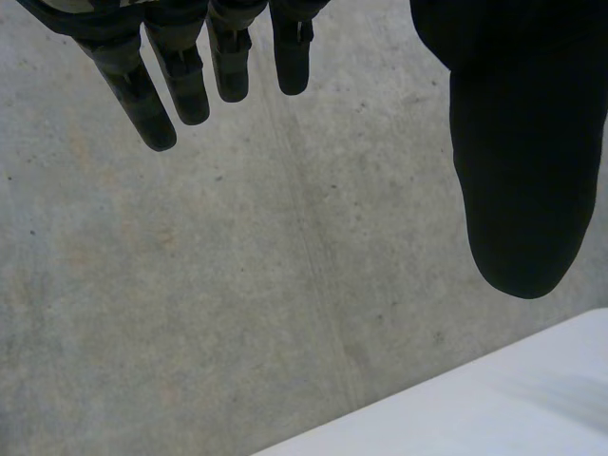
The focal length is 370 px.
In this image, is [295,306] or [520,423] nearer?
[520,423]

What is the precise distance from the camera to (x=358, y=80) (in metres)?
0.768

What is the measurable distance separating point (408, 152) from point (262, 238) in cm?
35.9

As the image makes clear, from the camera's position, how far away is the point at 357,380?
71.6cm

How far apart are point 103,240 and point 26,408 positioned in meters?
0.281

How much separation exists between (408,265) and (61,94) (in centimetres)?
70.4

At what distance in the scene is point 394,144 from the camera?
776 millimetres

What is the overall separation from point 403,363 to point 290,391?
0.234 m

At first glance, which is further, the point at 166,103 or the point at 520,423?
the point at 166,103

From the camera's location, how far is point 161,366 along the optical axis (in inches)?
24.77

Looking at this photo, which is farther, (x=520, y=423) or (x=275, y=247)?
(x=275, y=247)

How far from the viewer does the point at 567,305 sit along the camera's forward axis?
0.861 metres

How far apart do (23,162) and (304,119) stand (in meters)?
0.487

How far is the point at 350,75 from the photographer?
2.507ft

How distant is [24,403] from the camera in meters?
0.575

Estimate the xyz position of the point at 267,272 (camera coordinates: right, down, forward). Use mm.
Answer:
(-69, 75, 688)

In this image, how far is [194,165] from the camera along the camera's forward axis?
669 mm

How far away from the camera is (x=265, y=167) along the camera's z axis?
2.305ft

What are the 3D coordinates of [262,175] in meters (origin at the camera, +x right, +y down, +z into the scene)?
(-0.079, -0.105, 0.700)

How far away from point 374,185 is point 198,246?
0.365m

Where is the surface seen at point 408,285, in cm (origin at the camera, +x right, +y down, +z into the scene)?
(21.0, 11.1, 75.9)
